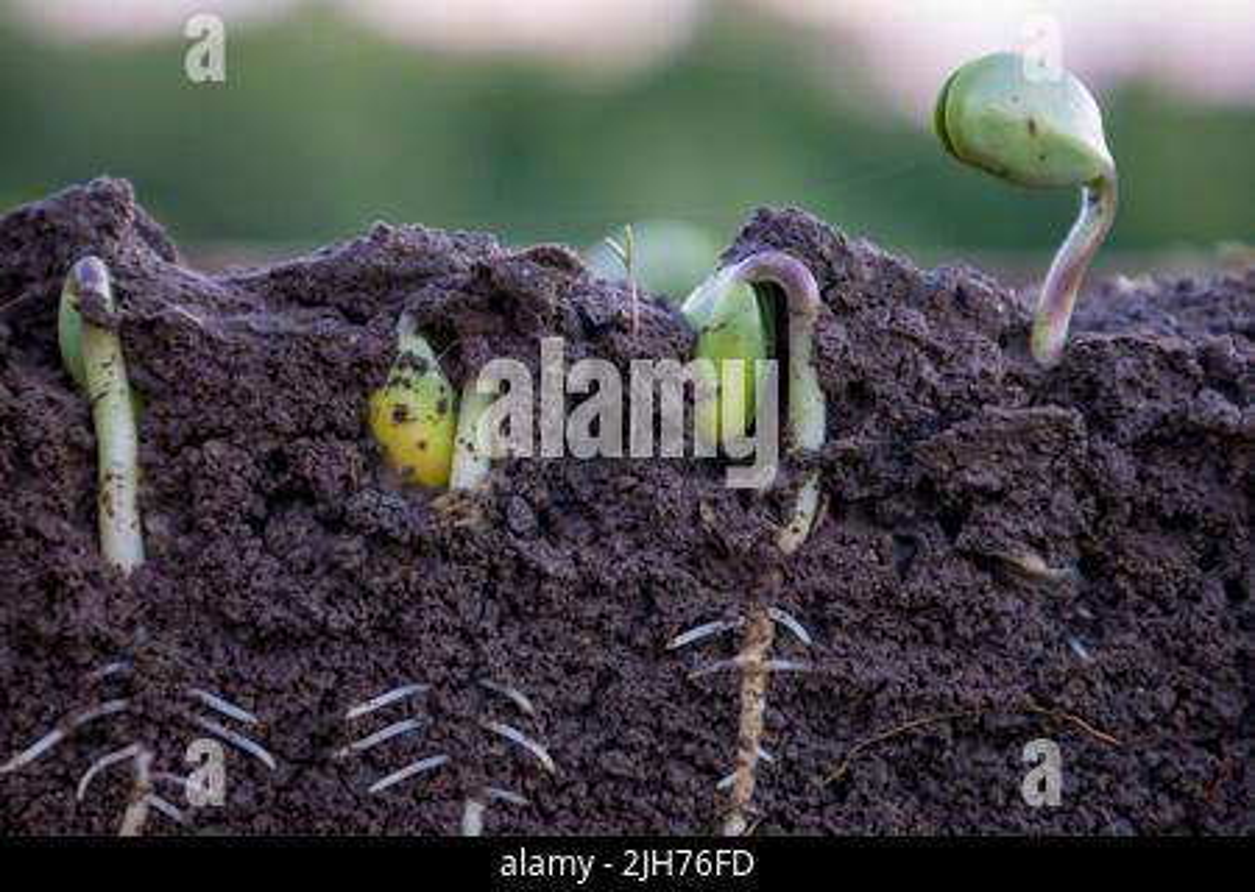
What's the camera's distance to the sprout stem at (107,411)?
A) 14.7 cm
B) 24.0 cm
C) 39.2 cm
B
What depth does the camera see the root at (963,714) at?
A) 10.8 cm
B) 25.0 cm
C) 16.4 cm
B
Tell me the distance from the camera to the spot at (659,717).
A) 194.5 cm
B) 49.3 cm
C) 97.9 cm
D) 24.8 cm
D
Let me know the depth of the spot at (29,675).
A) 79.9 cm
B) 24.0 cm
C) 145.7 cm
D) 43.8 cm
B
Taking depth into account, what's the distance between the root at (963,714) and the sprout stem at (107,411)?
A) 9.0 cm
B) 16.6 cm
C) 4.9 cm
A
